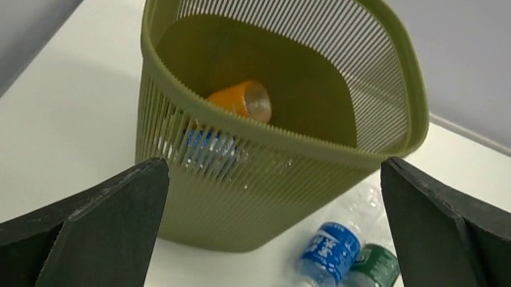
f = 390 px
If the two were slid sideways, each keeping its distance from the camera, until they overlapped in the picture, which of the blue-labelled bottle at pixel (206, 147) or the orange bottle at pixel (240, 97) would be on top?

the blue-labelled bottle

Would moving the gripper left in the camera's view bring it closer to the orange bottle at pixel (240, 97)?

yes

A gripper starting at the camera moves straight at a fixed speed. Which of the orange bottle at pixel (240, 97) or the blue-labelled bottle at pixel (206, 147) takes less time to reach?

the blue-labelled bottle

